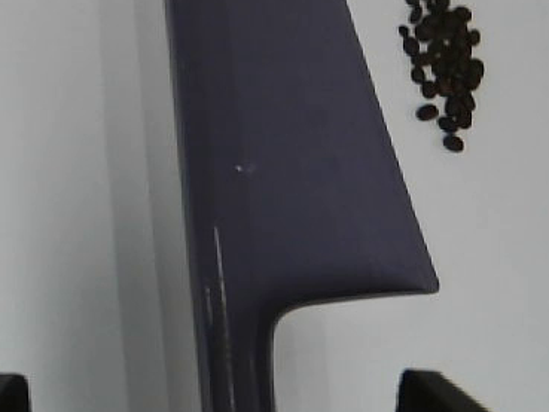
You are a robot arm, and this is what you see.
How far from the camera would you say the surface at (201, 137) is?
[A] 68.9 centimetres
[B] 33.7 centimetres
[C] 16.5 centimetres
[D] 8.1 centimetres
B
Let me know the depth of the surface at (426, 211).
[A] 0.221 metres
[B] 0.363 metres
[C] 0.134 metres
B
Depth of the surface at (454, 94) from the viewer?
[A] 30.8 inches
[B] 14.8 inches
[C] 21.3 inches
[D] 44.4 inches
B
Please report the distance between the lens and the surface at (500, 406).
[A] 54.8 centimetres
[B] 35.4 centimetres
B
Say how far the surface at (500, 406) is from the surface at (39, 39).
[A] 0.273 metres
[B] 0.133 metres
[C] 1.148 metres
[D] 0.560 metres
A
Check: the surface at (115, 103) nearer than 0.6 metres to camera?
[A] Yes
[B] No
A
